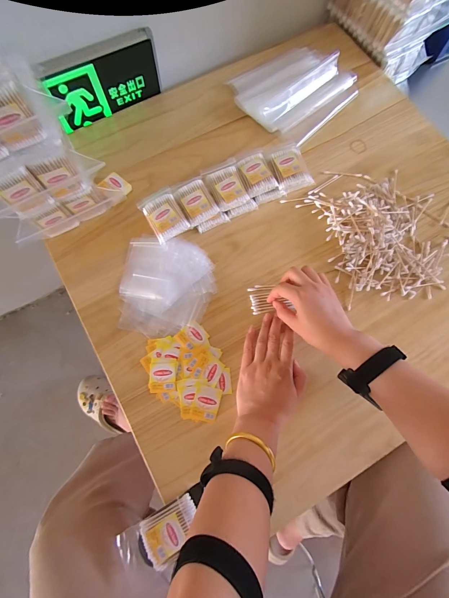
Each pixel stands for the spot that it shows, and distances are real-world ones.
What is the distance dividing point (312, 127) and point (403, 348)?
17.26 inches

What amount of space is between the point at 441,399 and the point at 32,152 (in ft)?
1.832

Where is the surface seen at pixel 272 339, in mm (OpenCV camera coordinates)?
(73, 62, 432)

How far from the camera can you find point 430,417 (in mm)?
281

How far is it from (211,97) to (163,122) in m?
0.114

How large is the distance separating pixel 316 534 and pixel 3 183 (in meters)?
0.835

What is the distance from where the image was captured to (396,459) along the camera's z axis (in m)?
0.409

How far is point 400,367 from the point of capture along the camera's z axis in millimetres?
319

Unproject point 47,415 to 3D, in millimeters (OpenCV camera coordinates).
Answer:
(-556, 366, 887)

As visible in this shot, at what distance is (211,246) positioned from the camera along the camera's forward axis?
49.8cm

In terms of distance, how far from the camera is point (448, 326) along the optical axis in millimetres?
464

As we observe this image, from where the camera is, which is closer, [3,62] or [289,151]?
[3,62]

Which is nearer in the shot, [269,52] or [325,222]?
[325,222]

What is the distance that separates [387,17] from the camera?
560 millimetres

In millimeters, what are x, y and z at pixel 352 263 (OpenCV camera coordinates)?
(214, -60, 472)

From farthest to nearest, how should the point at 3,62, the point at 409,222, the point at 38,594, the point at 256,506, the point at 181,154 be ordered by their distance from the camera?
the point at 181,154 → the point at 409,222 → the point at 38,594 → the point at 3,62 → the point at 256,506

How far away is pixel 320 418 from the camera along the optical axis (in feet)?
1.401

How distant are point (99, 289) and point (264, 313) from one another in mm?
278

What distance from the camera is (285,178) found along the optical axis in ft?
1.633

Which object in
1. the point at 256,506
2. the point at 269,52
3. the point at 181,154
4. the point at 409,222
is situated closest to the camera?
the point at 256,506

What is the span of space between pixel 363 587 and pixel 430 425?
0.277m

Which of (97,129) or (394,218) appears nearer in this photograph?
(394,218)

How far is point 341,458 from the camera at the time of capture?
1.363 feet
